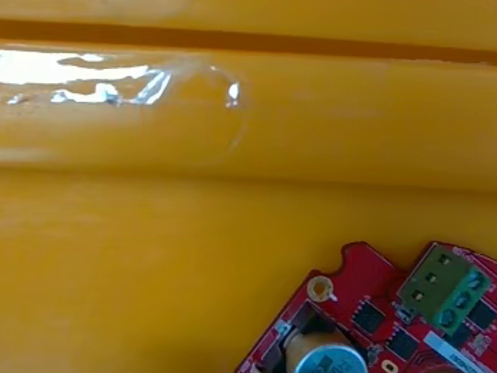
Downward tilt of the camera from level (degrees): 78 degrees
